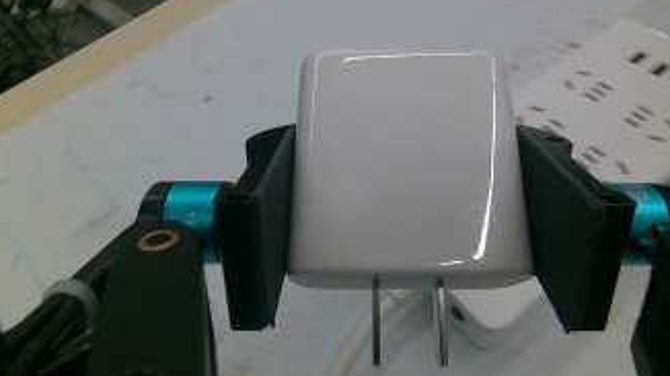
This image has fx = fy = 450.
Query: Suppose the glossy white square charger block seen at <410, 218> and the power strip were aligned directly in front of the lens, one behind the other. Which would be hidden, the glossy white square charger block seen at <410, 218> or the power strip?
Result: the power strip
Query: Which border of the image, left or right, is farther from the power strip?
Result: left
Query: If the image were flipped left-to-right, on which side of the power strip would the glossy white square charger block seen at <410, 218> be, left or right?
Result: right
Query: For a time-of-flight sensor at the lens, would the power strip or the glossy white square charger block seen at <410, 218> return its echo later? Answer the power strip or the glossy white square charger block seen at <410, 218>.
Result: the power strip
